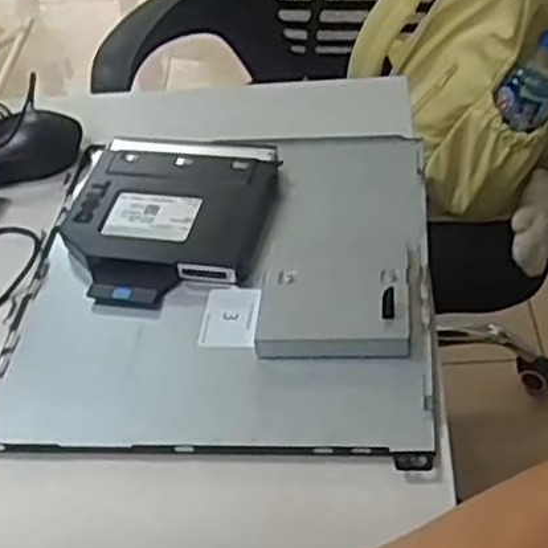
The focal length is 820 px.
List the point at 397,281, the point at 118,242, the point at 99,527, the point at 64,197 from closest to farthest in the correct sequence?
1. the point at 99,527
2. the point at 397,281
3. the point at 118,242
4. the point at 64,197

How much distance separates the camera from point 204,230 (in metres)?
0.571

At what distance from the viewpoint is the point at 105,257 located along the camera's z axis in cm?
56.2

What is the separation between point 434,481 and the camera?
425 mm

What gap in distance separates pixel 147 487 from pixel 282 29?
0.927 m

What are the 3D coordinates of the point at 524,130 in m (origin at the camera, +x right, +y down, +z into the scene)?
(0.264, -0.150, 0.869)

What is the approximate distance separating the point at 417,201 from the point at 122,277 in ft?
0.682

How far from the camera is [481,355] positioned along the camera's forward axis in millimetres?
1385

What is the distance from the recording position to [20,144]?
66.7 centimetres

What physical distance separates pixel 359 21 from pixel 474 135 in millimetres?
399

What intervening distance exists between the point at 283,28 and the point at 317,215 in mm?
728

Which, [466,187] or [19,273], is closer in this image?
[19,273]

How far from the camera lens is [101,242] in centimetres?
57.2

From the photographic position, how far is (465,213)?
0.954 meters

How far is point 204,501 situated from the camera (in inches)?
17.10

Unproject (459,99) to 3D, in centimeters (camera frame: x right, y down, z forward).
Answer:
(20.1, -18.7, 89.9)

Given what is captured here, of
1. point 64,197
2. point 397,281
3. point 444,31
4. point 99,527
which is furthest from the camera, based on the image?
point 444,31

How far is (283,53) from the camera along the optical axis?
127.0 cm

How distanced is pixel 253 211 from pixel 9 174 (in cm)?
20.3

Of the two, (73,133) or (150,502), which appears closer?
(150,502)

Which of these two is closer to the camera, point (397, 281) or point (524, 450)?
point (397, 281)

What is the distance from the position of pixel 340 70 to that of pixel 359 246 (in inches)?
31.73

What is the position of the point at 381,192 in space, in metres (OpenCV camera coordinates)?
(0.077, -0.057, 0.589)
